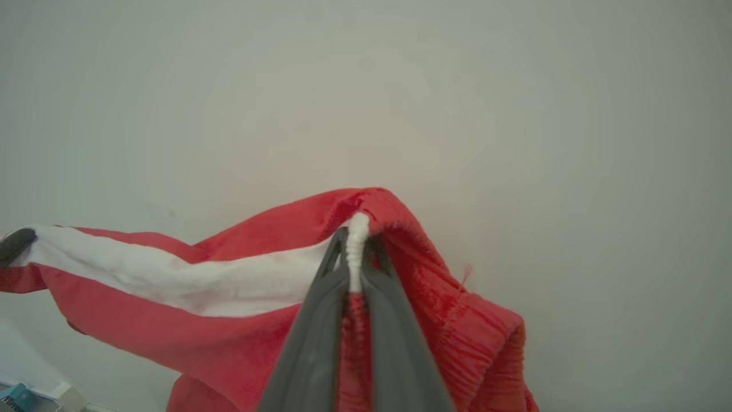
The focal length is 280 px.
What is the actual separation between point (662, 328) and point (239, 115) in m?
0.402

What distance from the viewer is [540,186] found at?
0.663 feet

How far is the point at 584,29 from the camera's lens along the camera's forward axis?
0.161 m

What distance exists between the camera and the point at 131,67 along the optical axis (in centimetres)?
27.0

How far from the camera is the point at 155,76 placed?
0.266 m

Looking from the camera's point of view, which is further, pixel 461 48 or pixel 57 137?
pixel 57 137

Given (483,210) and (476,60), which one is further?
(483,210)

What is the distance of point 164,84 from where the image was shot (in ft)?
0.873

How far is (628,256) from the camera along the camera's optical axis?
202 mm

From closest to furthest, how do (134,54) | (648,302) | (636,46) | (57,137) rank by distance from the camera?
(636,46) → (648,302) → (134,54) → (57,137)

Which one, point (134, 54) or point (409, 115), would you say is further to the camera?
point (134, 54)

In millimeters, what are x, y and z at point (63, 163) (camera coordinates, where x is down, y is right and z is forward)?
(-87, -420, 367)

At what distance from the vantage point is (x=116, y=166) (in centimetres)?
33.4

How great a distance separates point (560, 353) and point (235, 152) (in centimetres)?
35.9

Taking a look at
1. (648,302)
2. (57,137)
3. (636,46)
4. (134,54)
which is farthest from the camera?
(57,137)

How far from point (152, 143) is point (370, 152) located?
25.1 cm

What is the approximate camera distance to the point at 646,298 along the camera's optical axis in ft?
0.687

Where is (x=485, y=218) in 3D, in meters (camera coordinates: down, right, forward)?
(-0.007, 0.094, 0.223)

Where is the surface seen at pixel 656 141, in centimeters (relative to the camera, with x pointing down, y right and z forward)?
(-5.4, 18.4, 17.1)

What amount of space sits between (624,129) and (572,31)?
7.0 cm

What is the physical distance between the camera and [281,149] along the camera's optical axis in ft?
0.834

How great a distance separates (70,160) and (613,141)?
593mm

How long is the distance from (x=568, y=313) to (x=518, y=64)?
200 millimetres
